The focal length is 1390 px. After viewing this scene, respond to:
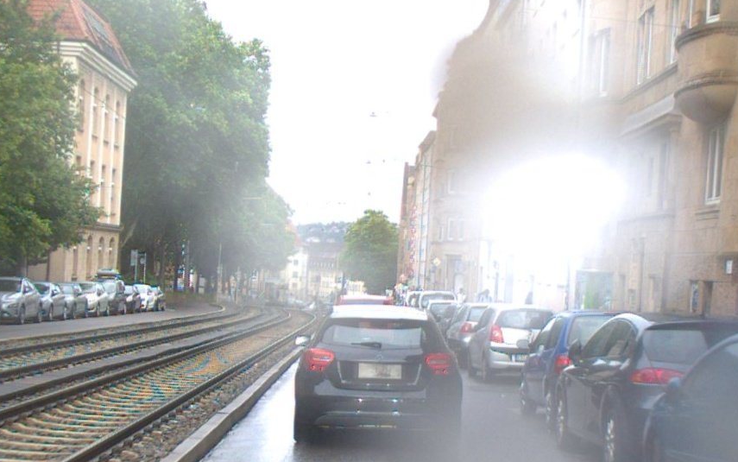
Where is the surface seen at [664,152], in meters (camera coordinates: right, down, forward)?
(6.95, -1.76, 32.88)

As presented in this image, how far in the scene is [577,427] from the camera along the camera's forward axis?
47.4 feet

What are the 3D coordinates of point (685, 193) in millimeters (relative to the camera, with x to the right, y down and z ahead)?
(6850, -769, 30108)

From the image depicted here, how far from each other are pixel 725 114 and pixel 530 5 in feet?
125

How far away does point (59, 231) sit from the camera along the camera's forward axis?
6374 centimetres

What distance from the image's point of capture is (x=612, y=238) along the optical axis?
38.5 meters

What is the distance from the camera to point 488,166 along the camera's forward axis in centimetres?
7507

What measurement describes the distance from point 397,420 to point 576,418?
6.48 ft

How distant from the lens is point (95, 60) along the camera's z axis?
79.6 m

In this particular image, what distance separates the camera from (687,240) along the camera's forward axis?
29.6 meters

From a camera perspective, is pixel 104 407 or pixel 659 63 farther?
pixel 659 63

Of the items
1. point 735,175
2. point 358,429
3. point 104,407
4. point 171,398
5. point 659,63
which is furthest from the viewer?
point 659,63

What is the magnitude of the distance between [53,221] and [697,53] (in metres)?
42.6

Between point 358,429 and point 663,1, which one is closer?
point 358,429

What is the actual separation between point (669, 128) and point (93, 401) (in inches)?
670

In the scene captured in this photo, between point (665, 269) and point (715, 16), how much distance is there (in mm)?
5352

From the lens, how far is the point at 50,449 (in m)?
13.7

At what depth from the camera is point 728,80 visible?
26183mm

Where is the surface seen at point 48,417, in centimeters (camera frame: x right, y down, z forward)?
(-374, 208, 1624)

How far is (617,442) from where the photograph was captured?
40.9ft

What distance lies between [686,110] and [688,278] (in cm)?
336

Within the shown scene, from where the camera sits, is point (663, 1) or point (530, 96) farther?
point (530, 96)

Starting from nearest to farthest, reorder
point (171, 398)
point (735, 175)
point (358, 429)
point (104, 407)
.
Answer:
point (358, 429) → point (104, 407) → point (171, 398) → point (735, 175)
